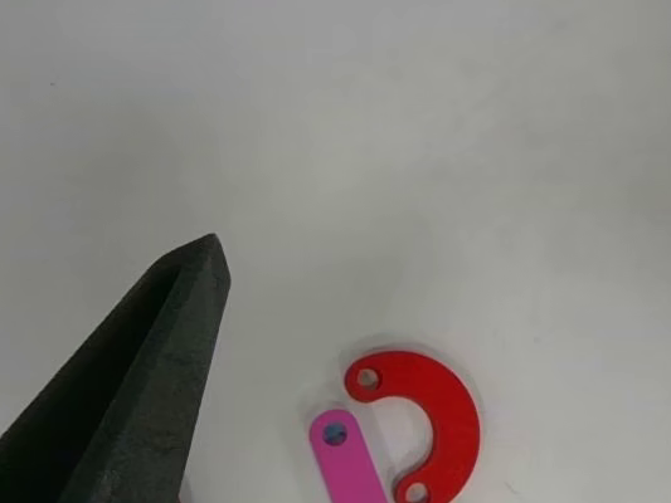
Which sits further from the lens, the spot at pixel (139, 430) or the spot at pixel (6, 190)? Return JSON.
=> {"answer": "spot at pixel (6, 190)"}
